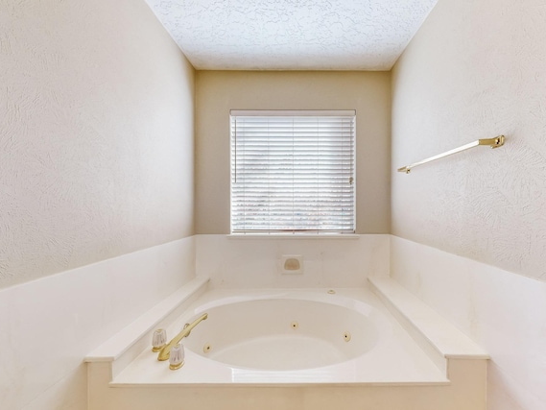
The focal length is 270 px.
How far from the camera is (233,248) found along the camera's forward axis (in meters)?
2.09

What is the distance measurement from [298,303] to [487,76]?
1.65m

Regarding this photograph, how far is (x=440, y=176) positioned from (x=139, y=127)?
151 cm

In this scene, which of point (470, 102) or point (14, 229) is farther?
point (470, 102)

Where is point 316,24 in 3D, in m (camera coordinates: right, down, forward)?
(0.25, -1.03, 1.53)

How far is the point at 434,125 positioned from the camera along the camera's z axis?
1358 millimetres

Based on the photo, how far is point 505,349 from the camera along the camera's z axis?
866 mm

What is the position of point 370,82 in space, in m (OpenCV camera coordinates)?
(0.75, -0.94, 2.03)

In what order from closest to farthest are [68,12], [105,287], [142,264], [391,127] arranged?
[68,12] < [105,287] < [142,264] < [391,127]

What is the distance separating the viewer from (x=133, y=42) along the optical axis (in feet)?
4.26

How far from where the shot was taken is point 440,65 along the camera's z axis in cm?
129

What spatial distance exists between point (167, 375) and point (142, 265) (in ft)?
1.73

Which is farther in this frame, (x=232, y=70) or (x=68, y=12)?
(x=232, y=70)

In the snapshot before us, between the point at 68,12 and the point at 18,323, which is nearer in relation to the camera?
the point at 18,323

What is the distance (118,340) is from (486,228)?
1488 millimetres

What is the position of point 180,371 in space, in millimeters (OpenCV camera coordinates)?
(-363, 660, 1085)

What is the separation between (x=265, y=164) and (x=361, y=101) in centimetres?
88

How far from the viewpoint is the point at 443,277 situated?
1246 mm

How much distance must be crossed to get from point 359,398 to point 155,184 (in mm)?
1385

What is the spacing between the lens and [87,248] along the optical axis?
1.02 m

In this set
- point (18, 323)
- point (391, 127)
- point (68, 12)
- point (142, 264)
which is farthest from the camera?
point (391, 127)

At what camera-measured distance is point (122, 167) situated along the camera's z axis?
1.22 meters

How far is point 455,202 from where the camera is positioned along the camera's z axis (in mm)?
1166
